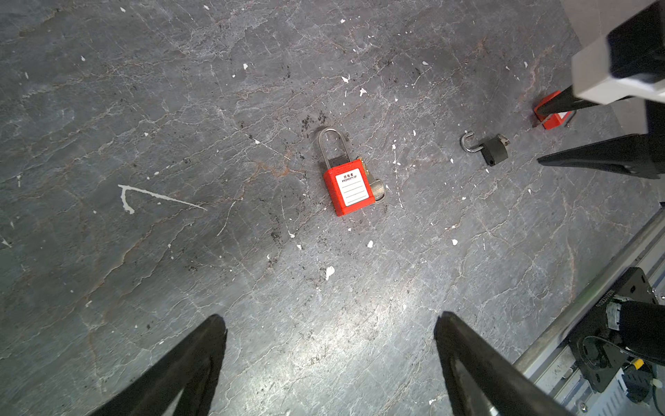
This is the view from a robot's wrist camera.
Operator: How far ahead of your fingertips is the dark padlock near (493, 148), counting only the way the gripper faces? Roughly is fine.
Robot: Around 25 cm
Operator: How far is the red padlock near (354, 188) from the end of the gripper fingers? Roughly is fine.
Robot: Around 15 cm
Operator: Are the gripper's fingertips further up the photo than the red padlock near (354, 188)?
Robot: No
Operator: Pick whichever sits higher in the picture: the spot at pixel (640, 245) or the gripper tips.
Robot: The spot at pixel (640, 245)
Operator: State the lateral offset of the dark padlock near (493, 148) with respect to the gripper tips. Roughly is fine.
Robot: Right by 22 cm
